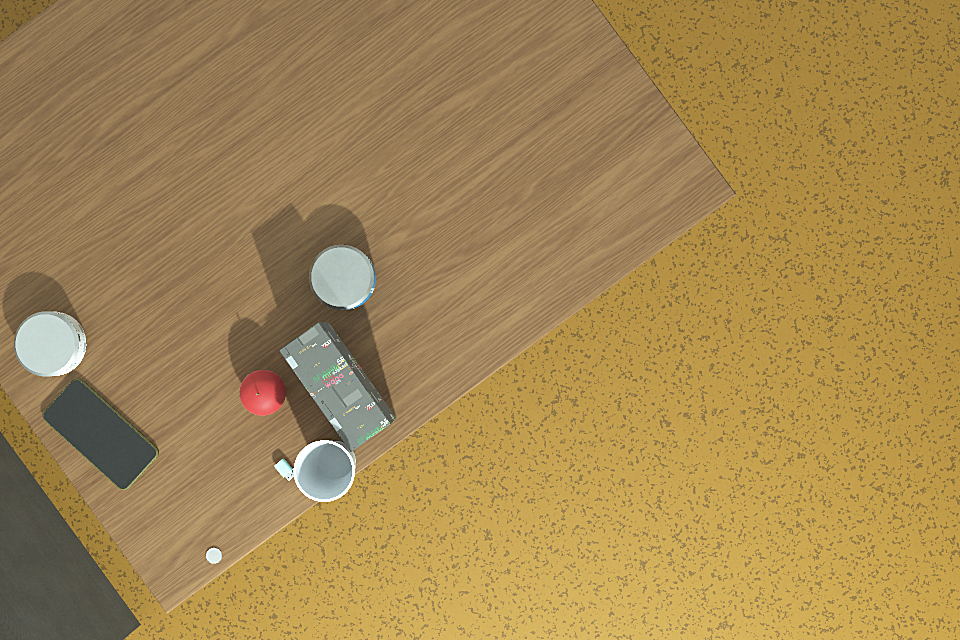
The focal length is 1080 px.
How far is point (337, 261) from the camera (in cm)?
140.3
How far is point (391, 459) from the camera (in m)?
2.051
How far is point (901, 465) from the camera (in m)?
2.049
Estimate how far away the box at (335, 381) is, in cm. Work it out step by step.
Real size ~ 15.3 cm
Endpoints: (302, 334), (373, 435)
Apparent size = sqrt((373 - 302)**2 + (435 - 334)**2) = 123 px
Distance = focal length * real size / apparent size = 1080 * 15.3 / 123 = 134.3 cm
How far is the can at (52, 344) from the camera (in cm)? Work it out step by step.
Real size ~ 9.0 cm
Endpoints: (14, 344), (85, 344)
Apparent size = 85 - 14 = 71 px
Distance = focal length * real size / apparent size = 1080 * 9.0 / 71 = 136.9 cm
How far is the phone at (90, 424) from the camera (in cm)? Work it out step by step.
Real size ~ 15.2 cm
Endpoints: (58, 395), (143, 472)
Apparent size = sqrt((143 - 58)**2 + (472 - 395)**2) = 115 px
Distance = focal length * real size / apparent size = 1080 * 15.2 / 115 = 142.7 cm
